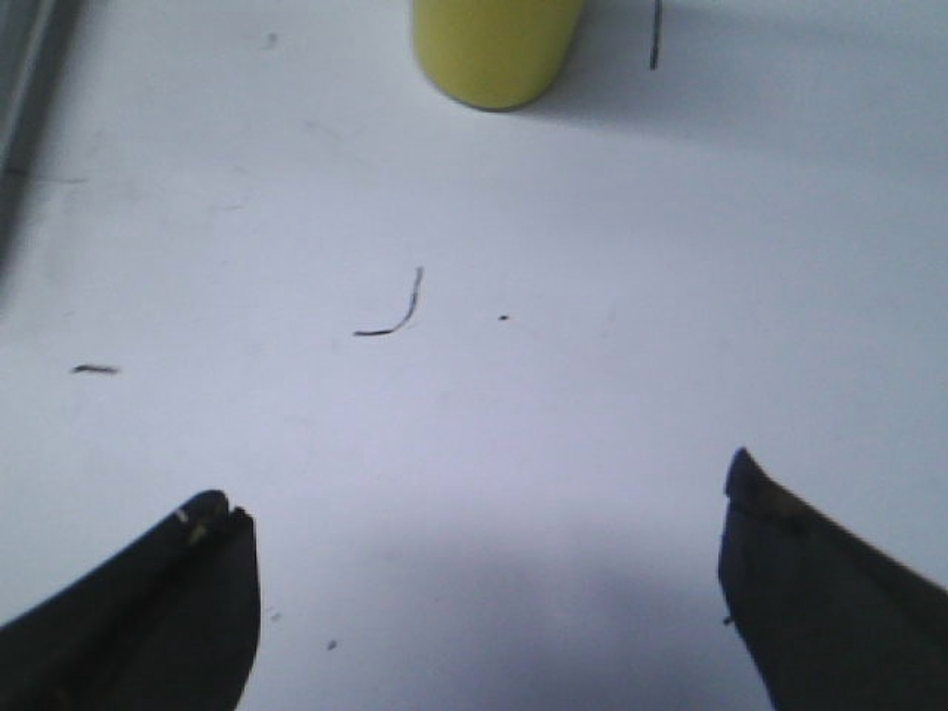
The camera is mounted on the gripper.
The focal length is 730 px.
* **planar gripper move to the cup:** Right by 0.4 cm and up by 7.4 cm
* **the cup depth (from camera):** 25.8 cm
